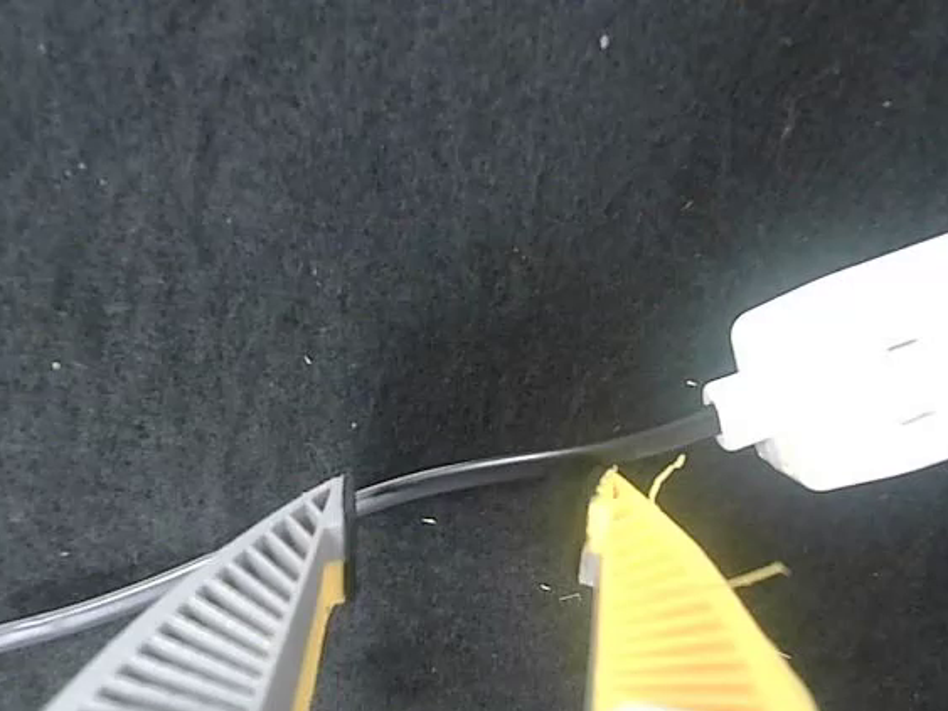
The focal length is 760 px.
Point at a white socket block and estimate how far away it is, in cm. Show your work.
Location: (862, 381)
Edges: (834, 274), (901, 474)
Span in pixels = √((901 - 834)² + (474 - 274)²) = 211 px
Actual span ≈ 3.2 cm
Distance = focal length · actual span / span in pixels = 760 · 3.2 / 211 = 11.5 cm
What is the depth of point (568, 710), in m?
0.148
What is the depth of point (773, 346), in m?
0.119
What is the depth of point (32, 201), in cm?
12.0
